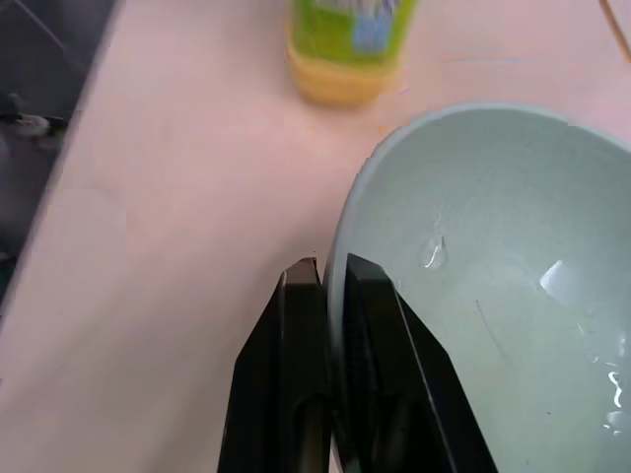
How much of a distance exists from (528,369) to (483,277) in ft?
0.113

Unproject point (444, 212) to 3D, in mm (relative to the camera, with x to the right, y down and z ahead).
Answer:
(44, -8, 128)

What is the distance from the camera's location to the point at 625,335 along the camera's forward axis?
13.7 centimetres

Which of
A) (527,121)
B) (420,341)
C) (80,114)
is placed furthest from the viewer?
(80,114)

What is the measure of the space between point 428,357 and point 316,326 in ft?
0.063

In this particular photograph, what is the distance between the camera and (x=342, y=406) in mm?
70

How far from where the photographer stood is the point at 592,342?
0.457 feet

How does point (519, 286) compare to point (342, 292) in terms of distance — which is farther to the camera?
point (519, 286)

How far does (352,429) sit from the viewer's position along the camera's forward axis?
0.067 meters

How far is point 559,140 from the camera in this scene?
0.401 ft

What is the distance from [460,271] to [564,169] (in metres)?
0.048

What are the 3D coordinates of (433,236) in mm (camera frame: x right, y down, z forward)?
(41, 0, 130)

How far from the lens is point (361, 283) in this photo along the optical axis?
2.89 inches

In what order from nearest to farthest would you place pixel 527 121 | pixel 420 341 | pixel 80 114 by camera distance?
1. pixel 420 341
2. pixel 527 121
3. pixel 80 114

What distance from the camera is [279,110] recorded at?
0.706 feet

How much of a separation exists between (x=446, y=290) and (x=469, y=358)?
0.024 metres

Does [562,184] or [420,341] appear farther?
[562,184]

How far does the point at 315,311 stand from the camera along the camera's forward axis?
0.069 m

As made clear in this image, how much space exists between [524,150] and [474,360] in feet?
0.236

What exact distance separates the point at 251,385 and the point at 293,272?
24 millimetres

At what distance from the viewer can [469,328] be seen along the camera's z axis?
0.134m

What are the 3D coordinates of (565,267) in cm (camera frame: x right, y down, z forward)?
(9.4, 1.2, 14.1)

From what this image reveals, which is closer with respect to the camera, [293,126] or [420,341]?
[420,341]
